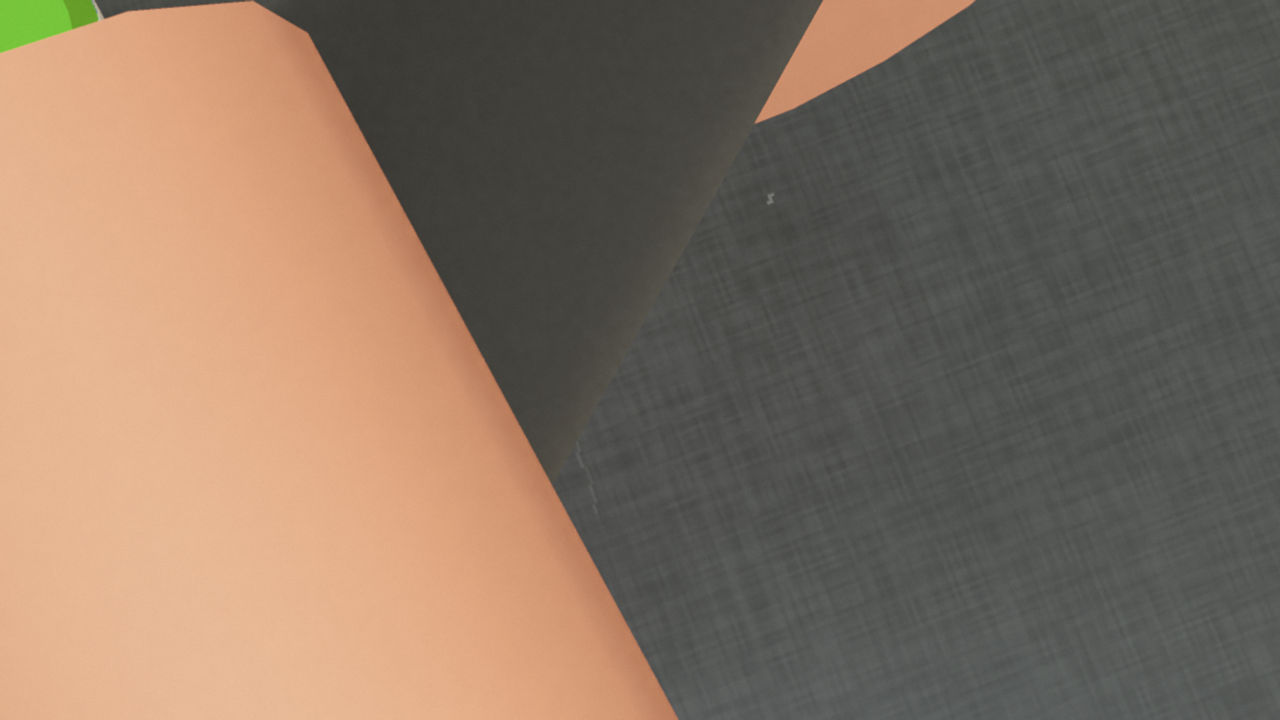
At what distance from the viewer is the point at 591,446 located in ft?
2.017

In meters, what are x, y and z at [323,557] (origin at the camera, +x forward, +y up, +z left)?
(0.234, -0.015, 0.023)

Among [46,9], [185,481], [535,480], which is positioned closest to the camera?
[185,481]

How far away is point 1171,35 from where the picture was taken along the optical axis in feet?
2.071

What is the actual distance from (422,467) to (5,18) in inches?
11.08

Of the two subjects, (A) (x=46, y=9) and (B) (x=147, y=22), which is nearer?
(B) (x=147, y=22)

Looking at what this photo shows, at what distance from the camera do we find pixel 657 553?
2.005 ft

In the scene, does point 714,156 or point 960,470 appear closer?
point 714,156

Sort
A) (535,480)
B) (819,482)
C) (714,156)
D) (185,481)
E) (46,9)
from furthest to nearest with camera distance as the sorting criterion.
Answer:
1. (819,482)
2. (46,9)
3. (714,156)
4. (535,480)
5. (185,481)

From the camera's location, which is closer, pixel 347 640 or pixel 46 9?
pixel 347 640

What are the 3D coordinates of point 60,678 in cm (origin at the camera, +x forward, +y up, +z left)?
(22.9, -2.3, 4.2)

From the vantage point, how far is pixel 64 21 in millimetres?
504

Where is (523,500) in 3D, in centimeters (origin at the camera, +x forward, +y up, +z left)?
(25.0, -1.1, 0.9)

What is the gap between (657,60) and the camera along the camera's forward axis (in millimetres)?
320

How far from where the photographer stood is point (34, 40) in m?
0.503

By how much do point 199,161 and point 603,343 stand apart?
66 mm

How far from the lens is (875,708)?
606mm

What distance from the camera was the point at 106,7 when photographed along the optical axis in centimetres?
63.1

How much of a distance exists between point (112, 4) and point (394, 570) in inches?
16.29

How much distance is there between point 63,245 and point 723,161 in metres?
0.118

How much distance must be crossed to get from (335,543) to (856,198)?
398mm

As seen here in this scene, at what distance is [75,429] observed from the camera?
0.232 metres

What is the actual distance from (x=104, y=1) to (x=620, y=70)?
338 millimetres
